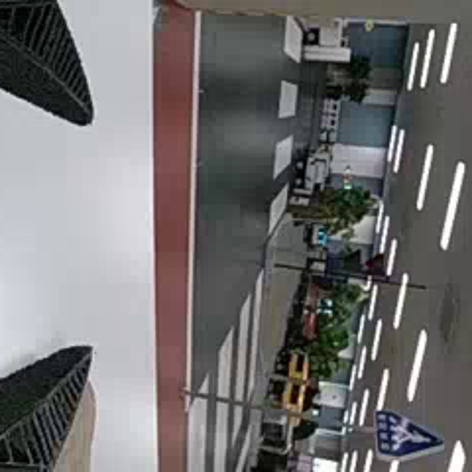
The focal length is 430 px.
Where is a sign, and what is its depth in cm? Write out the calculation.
Pixel: (406, 441)
Opposite edges: (376, 436), (439, 436)
Size in pixels = 439 − 376 = 63 px
True size ≈ 46.8 cm
Distance = focal length × true size / size in pixels = 430 × 46.8 / 63 = 319.4 cm
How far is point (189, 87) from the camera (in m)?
2.841
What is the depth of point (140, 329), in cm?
53.0
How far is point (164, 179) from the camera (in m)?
2.681
